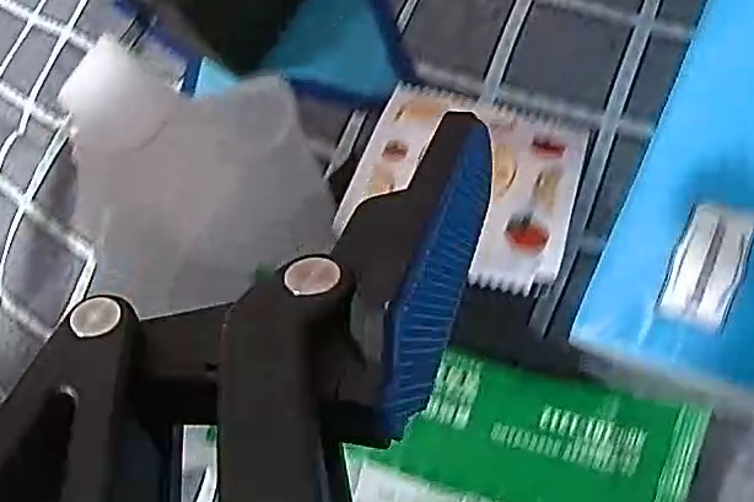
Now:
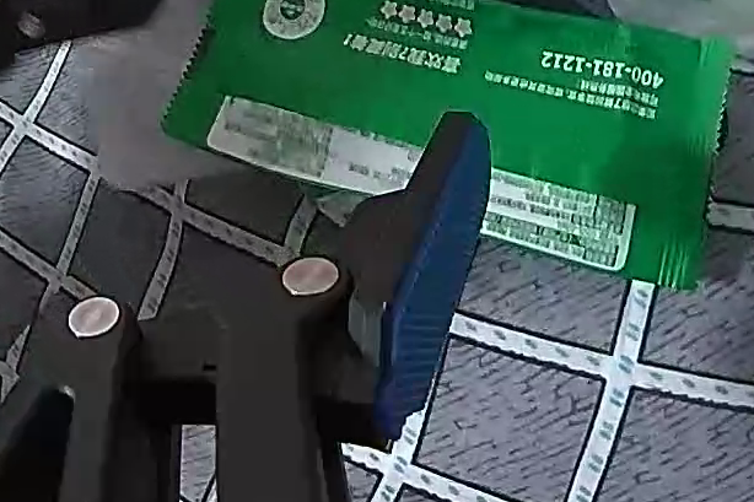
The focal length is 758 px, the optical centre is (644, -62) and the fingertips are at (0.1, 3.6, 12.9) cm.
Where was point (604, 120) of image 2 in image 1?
[593, 477]
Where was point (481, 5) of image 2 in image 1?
[488, 364]
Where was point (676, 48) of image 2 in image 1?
[657, 416]
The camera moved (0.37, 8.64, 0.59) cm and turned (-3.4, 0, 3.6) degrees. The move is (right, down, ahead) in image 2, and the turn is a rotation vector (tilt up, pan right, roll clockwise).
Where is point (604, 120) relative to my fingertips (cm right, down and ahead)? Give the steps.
Same point in image 1: (593, 477)
Lens distortion: too large to triangulate
Depth ≈ 15.5 cm
Right of the camera = (x - centre x) · depth / focal length = (604 - 644) · 15.5 / 758 = -0.8 cm
Down from the camera = (y - centre y) · depth / focal length = (120 - (-62)) · 15.5 / 758 = 3.7 cm
Offset = (right, down, depth) - fingertips = (-0.8, 3.7, 15.5) - (0.1, 3.6, 12.9) = (-0.9, 0.1, 2.6) cm
If I closed now, would that point be between the fingertips? no
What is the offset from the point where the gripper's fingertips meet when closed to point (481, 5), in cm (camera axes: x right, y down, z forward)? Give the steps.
Same point in image 1: (488, 364)
Lens distortion: too large to triangulate
Depth ≈ 16.9 cm
Right of the camera = (x - centre x) · depth / focal length = (481 - 644) · 16.9 / 758 = -3.6 cm
Down from the camera = (y - centre y) · depth / focal length = (5 - (-62)) · 16.9 / 758 = 1.5 cm
Offset = (right, down, depth) - fingertips = (-3.6, 1.5, 16.9) - (0.1, 3.6, 12.9) = (-3.7, -2.1, 4.0) cm
If I closed now, would that point be between the fingertips? no
